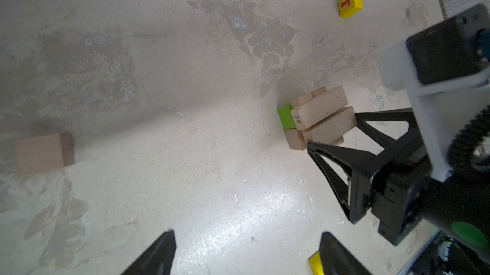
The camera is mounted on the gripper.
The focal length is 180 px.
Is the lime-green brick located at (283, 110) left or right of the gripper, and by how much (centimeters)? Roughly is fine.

Right 5 cm

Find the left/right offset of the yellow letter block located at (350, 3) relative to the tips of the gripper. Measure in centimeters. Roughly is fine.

Right 17 cm

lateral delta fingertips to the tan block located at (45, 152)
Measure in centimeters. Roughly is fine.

Left 17 cm

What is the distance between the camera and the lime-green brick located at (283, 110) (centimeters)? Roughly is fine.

25 cm

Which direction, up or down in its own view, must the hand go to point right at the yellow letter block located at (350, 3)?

Up

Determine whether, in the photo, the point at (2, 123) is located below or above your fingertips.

Above

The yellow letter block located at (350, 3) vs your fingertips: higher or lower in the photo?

Higher

